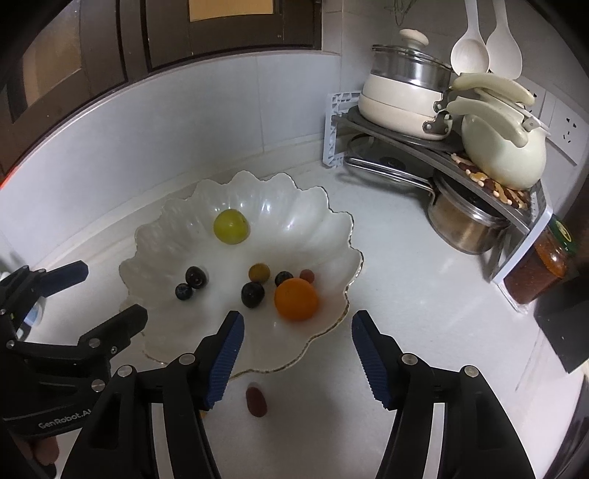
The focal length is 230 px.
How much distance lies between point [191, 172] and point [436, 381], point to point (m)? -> Measured in 3D, the distance from point [191, 172] to point [436, 381] is 0.427 m.
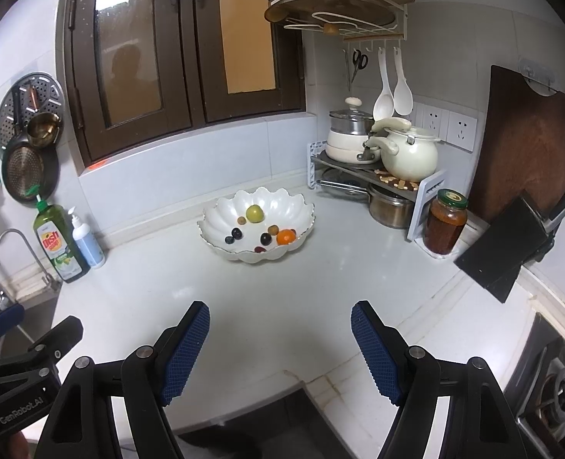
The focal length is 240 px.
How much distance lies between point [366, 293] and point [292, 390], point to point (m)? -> Measured in 3D, the distance from point [366, 293] to point [292, 390] is 0.230 m.
